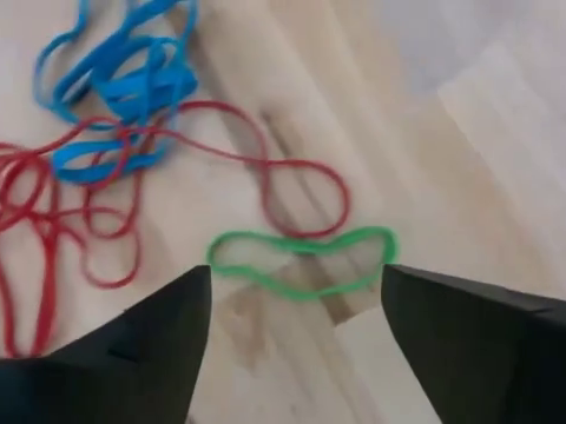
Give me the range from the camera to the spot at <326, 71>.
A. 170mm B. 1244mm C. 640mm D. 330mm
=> A
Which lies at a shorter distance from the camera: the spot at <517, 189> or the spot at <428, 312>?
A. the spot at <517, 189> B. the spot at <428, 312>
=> B
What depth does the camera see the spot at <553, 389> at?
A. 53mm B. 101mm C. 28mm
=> A
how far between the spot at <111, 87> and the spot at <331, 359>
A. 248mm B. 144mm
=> B
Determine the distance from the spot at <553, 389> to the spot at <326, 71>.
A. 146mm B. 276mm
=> A
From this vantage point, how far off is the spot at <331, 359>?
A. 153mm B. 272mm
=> A
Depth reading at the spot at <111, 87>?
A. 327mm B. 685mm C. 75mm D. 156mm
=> D
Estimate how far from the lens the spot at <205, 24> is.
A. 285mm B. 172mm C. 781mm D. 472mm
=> B
